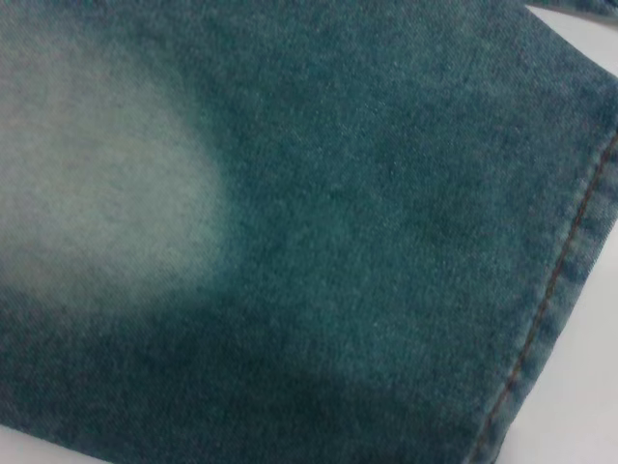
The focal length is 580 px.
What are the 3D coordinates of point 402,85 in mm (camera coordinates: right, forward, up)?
(32, 218, 55)

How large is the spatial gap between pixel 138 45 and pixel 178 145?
0.125ft

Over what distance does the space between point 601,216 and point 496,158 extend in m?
0.044

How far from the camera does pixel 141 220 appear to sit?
198 millimetres

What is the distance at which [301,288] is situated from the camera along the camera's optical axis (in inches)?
7.87

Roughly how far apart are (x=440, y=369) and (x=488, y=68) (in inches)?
4.43

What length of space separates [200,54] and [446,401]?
0.148m

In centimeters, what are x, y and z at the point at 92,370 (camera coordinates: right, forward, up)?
(-7.1, 18.8, -4.4)

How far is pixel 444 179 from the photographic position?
0.698ft

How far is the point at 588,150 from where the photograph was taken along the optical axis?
218mm

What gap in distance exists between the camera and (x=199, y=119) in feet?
0.674

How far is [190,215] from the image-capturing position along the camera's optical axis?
0.656 ft

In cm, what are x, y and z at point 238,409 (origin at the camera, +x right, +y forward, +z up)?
(-2.5, 19.2, -5.7)

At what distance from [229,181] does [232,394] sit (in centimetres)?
7.2

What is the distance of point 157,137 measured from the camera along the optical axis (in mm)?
203

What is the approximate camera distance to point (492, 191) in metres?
0.213

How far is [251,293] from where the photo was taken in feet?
0.649

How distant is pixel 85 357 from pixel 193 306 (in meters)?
0.037
